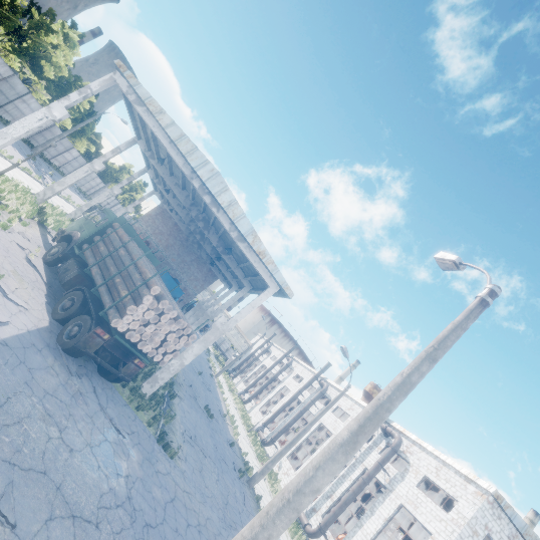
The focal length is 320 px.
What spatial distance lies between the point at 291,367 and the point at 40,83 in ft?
166

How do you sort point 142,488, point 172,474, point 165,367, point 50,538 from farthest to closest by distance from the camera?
point 165,367 > point 172,474 > point 142,488 > point 50,538

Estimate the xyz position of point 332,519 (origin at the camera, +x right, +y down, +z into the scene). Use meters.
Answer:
(4.44, 17.83, 24.40)

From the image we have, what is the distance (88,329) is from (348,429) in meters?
8.67

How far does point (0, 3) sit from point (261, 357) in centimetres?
6053

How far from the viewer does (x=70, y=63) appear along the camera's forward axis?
3154cm

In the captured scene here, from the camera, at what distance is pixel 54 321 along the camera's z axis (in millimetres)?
11337

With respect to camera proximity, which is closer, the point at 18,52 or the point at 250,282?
the point at 250,282

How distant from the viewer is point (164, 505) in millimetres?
9902

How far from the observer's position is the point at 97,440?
897 centimetres

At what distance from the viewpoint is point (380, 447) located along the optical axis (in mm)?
28484

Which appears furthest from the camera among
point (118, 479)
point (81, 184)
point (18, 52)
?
point (81, 184)

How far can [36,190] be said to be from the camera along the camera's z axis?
2289 centimetres

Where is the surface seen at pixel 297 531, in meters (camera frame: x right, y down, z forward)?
(1.82, 17.73, 23.12)

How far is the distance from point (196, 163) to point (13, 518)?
13698 mm

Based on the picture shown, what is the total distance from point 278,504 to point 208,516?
9.29 m

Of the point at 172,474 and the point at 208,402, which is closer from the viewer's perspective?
the point at 172,474

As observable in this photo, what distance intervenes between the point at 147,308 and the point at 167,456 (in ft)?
20.0

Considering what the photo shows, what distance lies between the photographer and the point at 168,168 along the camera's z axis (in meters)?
20.6

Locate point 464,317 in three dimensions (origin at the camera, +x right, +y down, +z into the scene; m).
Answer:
(3.61, 0.86, 6.15)

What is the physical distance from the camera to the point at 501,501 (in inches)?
800

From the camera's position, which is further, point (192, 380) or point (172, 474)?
point (192, 380)

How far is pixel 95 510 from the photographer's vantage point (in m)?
7.16
